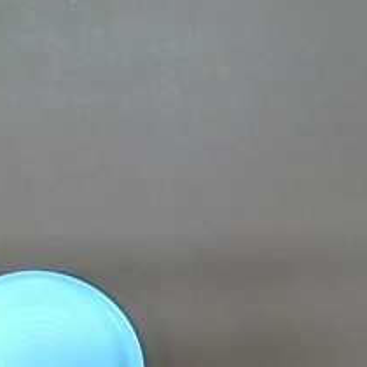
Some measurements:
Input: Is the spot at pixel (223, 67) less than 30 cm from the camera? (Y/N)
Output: N
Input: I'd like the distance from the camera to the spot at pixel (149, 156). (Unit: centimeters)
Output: Somewhere near 57.8 cm.
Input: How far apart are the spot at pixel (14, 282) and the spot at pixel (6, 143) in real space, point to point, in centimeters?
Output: They're about 11.7 cm apart.
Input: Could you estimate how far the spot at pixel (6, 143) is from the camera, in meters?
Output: Depth: 0.568 m.
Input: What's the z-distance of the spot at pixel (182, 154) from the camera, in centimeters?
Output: Close to 58.0 cm.
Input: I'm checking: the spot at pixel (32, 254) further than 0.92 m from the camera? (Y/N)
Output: N
